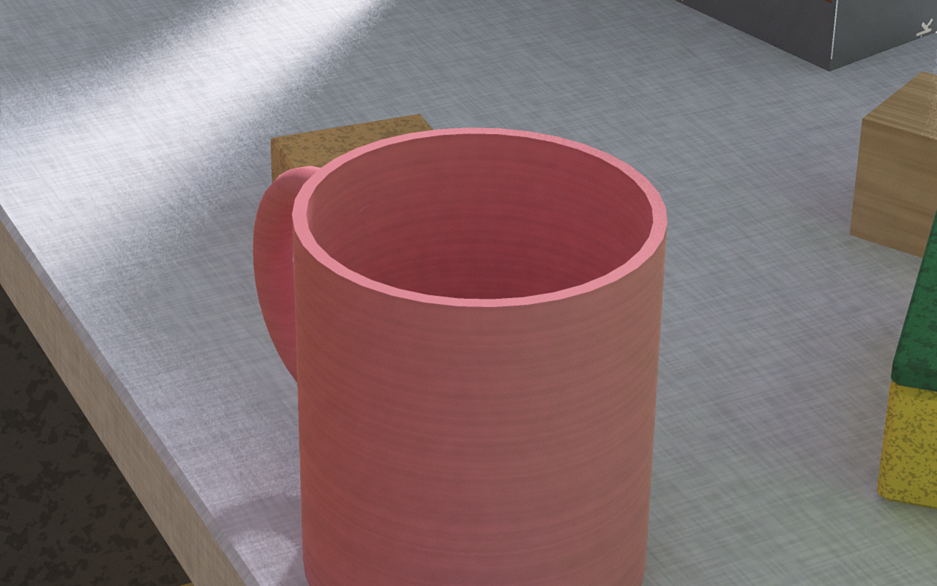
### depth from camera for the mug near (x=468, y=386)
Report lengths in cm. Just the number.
46.8

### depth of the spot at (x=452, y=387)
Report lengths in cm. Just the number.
46.8

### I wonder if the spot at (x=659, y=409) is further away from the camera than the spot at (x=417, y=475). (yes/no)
yes

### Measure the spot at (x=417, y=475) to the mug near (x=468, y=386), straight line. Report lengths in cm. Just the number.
2.6

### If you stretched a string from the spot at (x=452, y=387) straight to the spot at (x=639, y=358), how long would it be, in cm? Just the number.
4.4

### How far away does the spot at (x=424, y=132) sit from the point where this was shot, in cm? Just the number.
52.5

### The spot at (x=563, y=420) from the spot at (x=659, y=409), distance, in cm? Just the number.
12.0

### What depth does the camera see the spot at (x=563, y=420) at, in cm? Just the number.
47.7

